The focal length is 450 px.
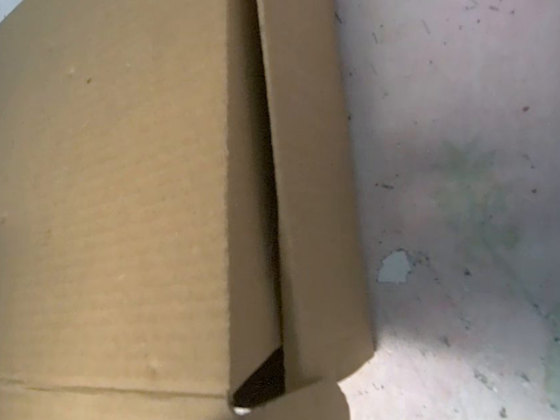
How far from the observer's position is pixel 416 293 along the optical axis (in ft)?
0.496

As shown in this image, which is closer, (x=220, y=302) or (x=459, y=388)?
(x=220, y=302)

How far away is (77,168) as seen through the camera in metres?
0.142

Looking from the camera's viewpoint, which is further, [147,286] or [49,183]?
[49,183]

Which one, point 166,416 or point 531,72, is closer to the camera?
point 166,416

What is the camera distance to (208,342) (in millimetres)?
97

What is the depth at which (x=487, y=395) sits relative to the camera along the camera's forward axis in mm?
139

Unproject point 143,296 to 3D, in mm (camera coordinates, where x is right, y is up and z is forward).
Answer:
(-35, -21, 112)

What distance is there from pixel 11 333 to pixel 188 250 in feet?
0.278

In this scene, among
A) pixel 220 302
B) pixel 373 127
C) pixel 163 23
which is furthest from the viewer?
pixel 373 127

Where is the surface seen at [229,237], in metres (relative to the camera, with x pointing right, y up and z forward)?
(-0.012, -0.006, 0.101)

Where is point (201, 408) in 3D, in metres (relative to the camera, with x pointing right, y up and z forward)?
(-0.017, -0.040, 0.094)

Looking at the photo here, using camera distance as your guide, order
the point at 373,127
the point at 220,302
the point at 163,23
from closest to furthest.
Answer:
1. the point at 220,302
2. the point at 163,23
3. the point at 373,127

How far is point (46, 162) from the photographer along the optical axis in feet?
0.506

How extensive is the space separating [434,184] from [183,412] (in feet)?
0.328

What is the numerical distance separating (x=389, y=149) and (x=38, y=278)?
0.407 feet

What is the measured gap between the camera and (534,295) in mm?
134

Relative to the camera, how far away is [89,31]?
154mm

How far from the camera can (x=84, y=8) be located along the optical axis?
0.159m

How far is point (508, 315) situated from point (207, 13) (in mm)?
115

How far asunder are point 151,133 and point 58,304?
0.188 feet

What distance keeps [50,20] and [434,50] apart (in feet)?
0.470

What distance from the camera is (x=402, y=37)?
0.158 metres
